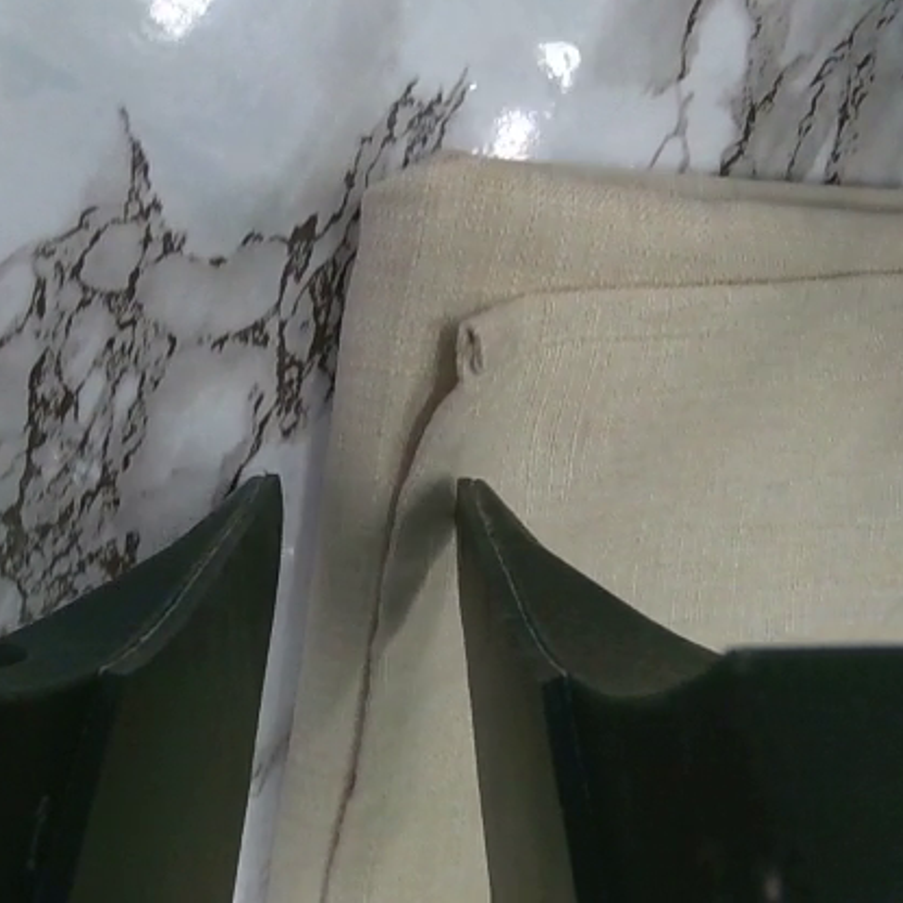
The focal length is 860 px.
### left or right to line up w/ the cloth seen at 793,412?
Right, that's it.

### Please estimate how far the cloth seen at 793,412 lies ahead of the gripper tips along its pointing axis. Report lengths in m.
About 0.034 m, forward only.

